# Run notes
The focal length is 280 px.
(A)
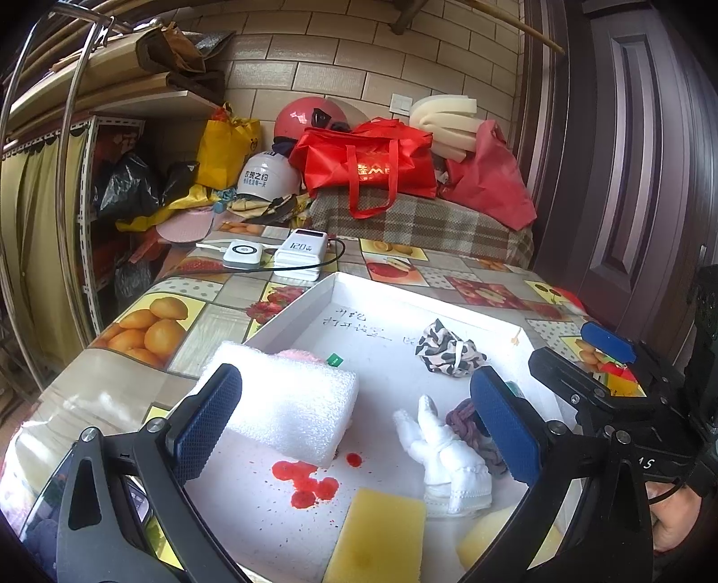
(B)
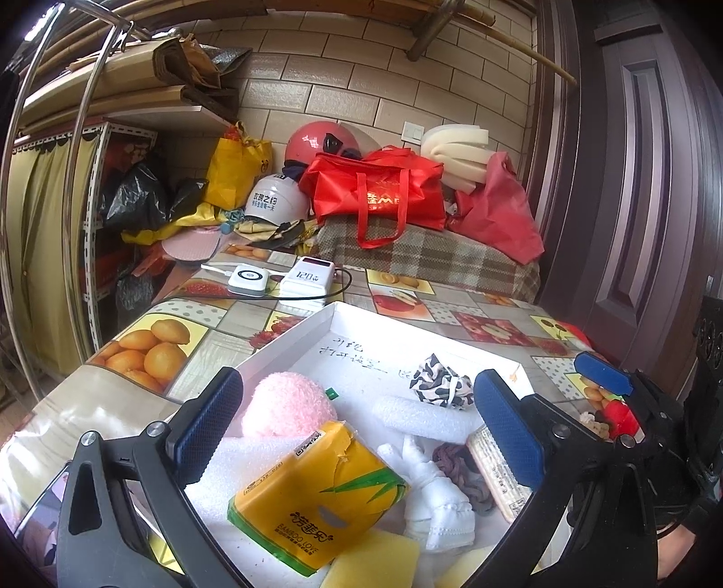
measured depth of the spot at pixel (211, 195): 761 millimeters.
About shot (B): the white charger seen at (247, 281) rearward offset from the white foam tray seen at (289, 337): 151 millimeters.
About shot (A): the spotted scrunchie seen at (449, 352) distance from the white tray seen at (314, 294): 152 millimeters.
